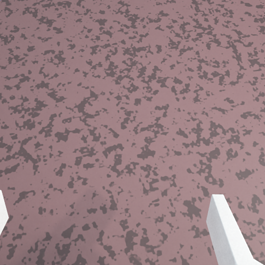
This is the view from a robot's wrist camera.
closer one? pixel <153, 33> / pixel <29, 135>
[a] pixel <29, 135>
[b] pixel <153, 33>
Answer: a
how far is it pixel <260, 55> to pixel <29, 135>
[a] 88.7 inches
[b] 41.0 inches
[c] 18.9 inches
[d] 8.7 inches
Answer: d
What's the z-distance of pixel <68, 225> from the camera?
[a] 8.0 inches
[b] 15.0 inches
[c] 28.2 inches
Answer: a
Could you estimate how far pixel <25, 101> is from the camera?
[a] 3.7 inches
[b] 15.9 inches
[c] 9.7 inches
[d] 6.0 inches
Answer: c
What is the direct line distance between pixel <214, 98> and pixel <25, 101>?
[a] 9.0 inches
[b] 6.4 inches
[c] 4.6 inches
Answer: b
does the camera sit more than 22 inches from pixel <41, 100>
[a] Yes
[b] No
Answer: b
How far off is pixel <214, 98> from whoever took this picture?
[a] 9.9 inches
[b] 5.6 inches
Answer: a
